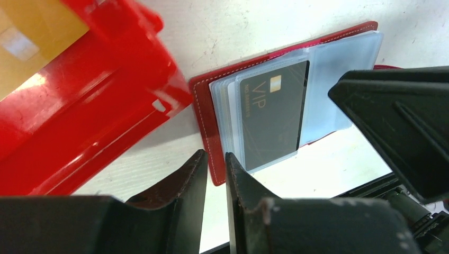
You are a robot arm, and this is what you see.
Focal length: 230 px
If the photo is rotated 90 degrees clockwise, which ends up farther left: the dark credit card at [271, 90] or the gold credit card at [41, 26]? Format: JSON
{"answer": "the dark credit card"}

Trimming the image from the top edge downward, which of the dark credit card at [271, 90] or the gold credit card at [41, 26] stays visible longer? Format: JSON
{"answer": "the dark credit card"}

To put a marker next to the dark credit card at [271, 90] on the side nearest the gold credit card at [41, 26], should it go on the left or right of the dark credit card at [271, 90] in the photo? Format: JSON
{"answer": "left"}

In the camera image, which way should you not move to go from the dark credit card at [271, 90] toward the gold credit card at [41, 26], left or right? Format: JSON
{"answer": "right"}

If depth is the z coordinate along the optical axis, pointing away from the lens, is the depth of the dark credit card at [271, 90] lower than that of the gold credit card at [41, 26]? Format: JSON
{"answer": "no"}

